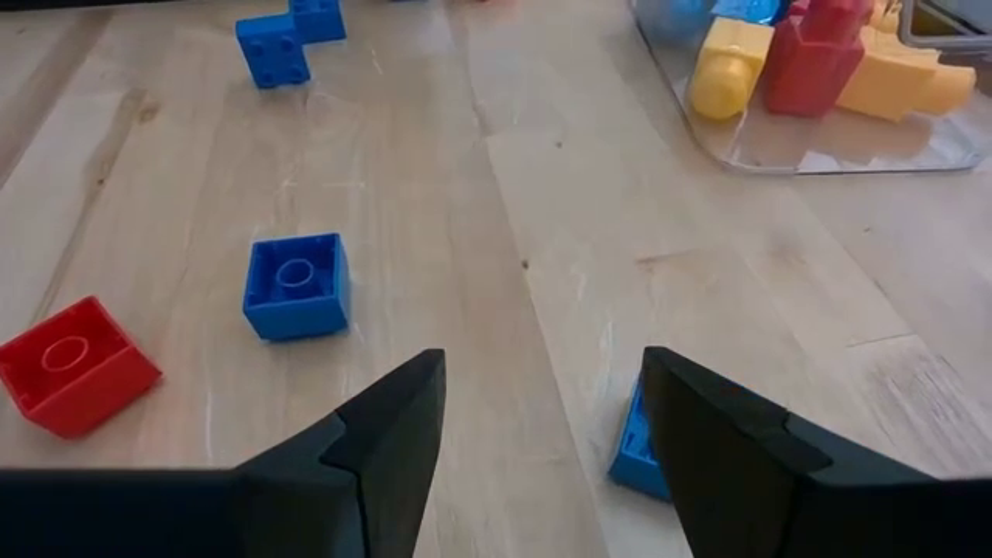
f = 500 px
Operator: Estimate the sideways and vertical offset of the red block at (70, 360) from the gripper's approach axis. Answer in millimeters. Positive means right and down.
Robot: (-150, 26)
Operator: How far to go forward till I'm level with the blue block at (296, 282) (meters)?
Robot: 0.079
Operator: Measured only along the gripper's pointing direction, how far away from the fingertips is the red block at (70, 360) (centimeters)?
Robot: 4.7
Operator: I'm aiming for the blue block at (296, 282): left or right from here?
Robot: left
